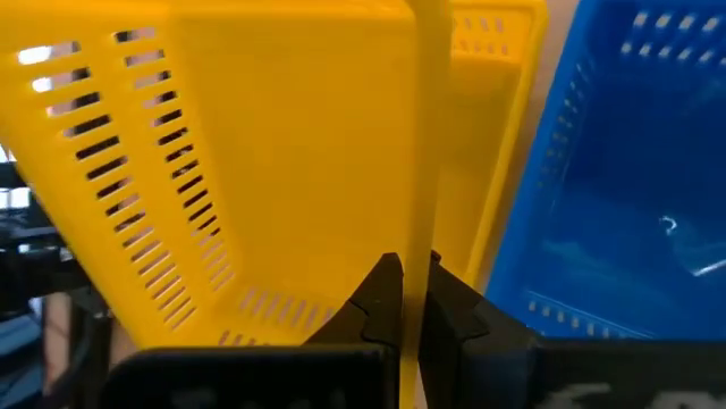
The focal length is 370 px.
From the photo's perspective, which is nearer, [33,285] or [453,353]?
[453,353]

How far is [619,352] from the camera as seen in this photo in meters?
0.035

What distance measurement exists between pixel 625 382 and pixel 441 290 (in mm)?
45

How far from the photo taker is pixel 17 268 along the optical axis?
1.388ft

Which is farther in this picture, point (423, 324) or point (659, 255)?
point (659, 255)

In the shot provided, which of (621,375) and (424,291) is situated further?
(424,291)

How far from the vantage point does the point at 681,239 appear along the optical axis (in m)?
0.192

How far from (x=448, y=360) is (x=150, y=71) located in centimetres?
17.0

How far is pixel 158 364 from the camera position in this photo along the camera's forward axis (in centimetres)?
3.4

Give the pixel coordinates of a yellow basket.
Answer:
(284, 170)

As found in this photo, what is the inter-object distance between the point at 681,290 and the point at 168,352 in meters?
0.253

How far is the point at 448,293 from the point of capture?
0.078 metres

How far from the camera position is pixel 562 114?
145mm

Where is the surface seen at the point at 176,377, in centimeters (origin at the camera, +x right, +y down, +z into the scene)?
(-1.8, 1.6, 3.5)

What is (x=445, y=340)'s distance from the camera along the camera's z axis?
0.068 meters

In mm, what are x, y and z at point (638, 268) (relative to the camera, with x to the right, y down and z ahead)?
(149, 35, 202)

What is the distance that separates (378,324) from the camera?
0.064 metres
